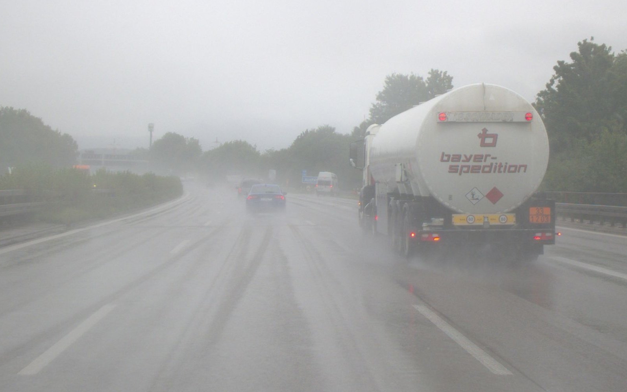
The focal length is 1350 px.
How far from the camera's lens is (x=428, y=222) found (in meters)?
23.3

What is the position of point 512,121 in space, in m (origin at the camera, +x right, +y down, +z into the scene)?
(3.40, -1.27, 23.11)

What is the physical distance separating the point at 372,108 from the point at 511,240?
327cm

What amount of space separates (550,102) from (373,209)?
3.52 metres

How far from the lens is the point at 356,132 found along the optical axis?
23274 millimetres

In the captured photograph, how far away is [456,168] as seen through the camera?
23190mm

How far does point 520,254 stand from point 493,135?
2097 mm

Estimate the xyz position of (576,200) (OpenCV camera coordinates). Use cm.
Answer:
(451, 8, 2317)

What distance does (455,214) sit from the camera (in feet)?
76.4

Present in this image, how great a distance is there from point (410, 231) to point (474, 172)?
1.47m

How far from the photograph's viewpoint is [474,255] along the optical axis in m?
23.2

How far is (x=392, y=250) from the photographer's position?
23200mm

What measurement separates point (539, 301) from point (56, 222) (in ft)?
79.7

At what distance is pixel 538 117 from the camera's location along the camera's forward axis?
23.1 meters

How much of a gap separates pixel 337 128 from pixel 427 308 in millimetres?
3470

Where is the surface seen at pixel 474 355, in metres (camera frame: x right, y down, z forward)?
(2.76, 2.72, 23.10)

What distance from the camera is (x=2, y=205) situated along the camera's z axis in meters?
43.3

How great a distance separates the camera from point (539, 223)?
23.2 metres
